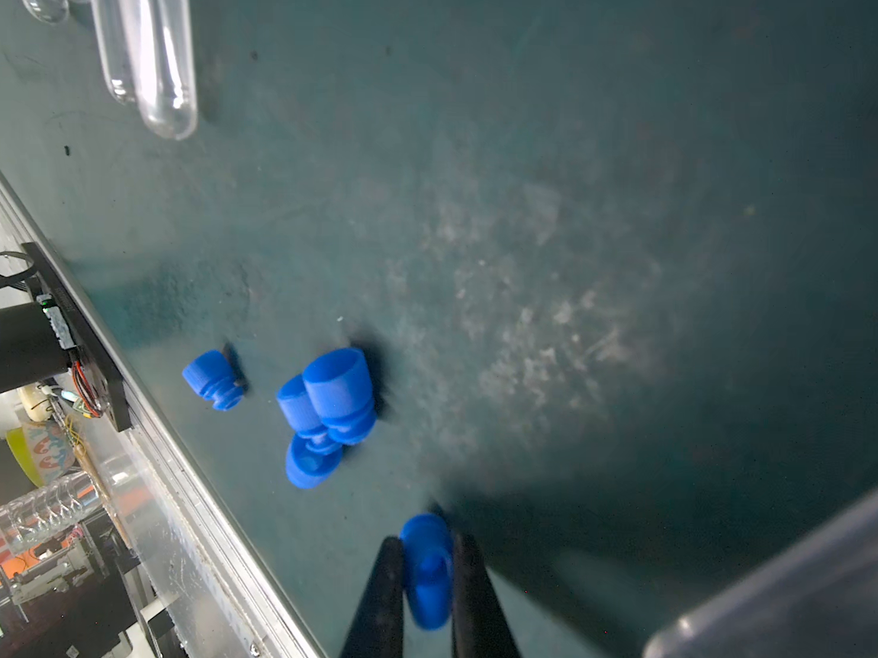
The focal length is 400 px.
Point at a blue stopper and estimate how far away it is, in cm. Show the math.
Location: (426, 539)
Edges: (404, 574), (452, 569)
Span in pixels = sqrt((452 - 404)^2 + (574 - 569)^2) = 48 px
Physical span ≈ 1.1 cm
Distance from the camera = focal length * physical span / span in pixels = 400 * 1.1 / 48 = 9.2 cm
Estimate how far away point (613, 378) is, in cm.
6.6
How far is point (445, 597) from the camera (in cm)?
8.5
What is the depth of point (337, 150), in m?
0.089
